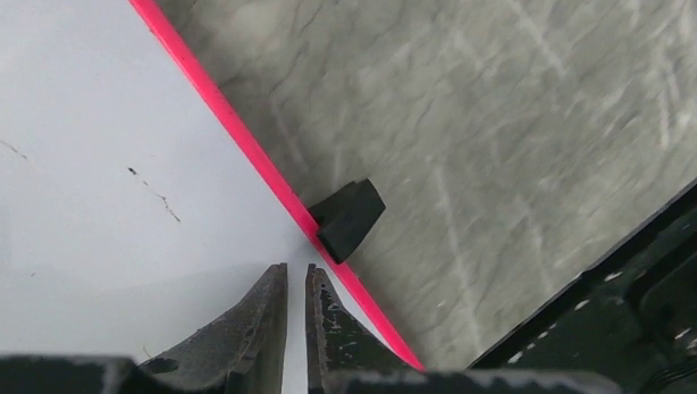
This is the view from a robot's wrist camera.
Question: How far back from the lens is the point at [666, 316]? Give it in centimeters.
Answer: 23.1 centimeters.

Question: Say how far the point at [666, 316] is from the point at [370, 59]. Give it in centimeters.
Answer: 18.1 centimeters.

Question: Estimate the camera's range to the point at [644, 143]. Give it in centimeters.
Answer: 21.3 centimeters.

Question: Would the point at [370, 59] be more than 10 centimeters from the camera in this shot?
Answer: Yes.

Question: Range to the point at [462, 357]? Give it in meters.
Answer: 0.223 meters.

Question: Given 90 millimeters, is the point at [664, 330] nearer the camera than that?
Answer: No.

